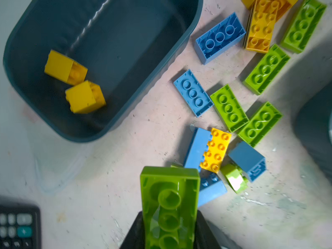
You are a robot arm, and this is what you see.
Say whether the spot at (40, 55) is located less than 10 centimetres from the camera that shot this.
no
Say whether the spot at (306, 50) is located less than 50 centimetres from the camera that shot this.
yes
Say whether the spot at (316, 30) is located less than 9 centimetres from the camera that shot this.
no
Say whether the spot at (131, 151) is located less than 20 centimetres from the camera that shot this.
no
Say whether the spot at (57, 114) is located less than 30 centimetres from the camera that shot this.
yes
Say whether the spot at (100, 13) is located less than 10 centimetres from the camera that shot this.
no
